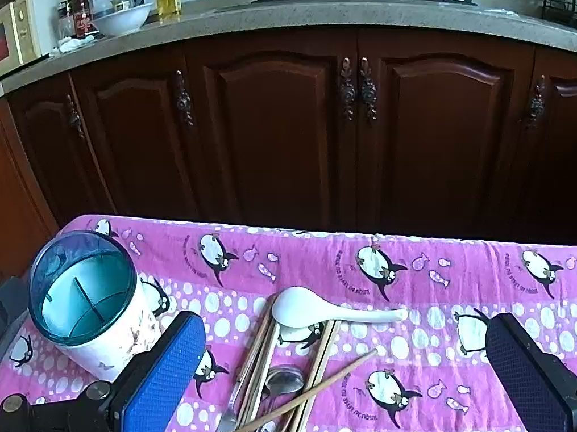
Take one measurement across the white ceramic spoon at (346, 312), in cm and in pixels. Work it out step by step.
Actual size ≈ 14.5 cm
Edges: (272, 305), (406, 318)
Apparent size = √((406 − 272)² + (318 − 305)²) = 135 px
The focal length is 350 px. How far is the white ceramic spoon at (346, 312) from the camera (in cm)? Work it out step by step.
Distance from the camera = focal length × actual size ÷ apparent size = 350 × 14.5 ÷ 135 = 37.6 cm
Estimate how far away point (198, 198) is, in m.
0.96
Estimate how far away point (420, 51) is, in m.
0.67
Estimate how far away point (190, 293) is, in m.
0.40
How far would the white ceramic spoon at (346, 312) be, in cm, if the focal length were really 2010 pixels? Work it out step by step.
Distance from the camera = focal length × actual size ÷ apparent size = 2010 × 14.5 ÷ 135 = 215.9 cm
